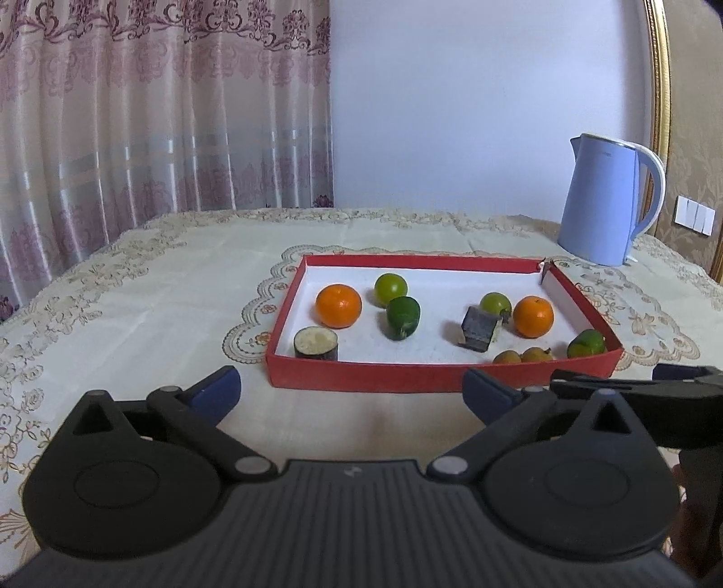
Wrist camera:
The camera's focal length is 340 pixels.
[request] Suppose a cable pulls the dark green oval fruit at <404, 316> and the light blue electric kettle toward the lens at the same speed. Does the light blue electric kettle arrive first?
[reply] No.
[request] If the dark green oval fruit at <404, 316> were moved to exactly where the light blue electric kettle is, would it look smaller in the photo?
[reply] Yes.
[request] To stop the light blue electric kettle from being pushed sideways into the dark green oval fruit at <404, 316>, which side of the light blue electric kettle should a stopper go on, right or left, as the camera sees it?
[reply] Left.
[request] If this photo were rotated a quarter turn anticlockwise, which part would the light blue electric kettle end up in, bottom or top?
[reply] Top.
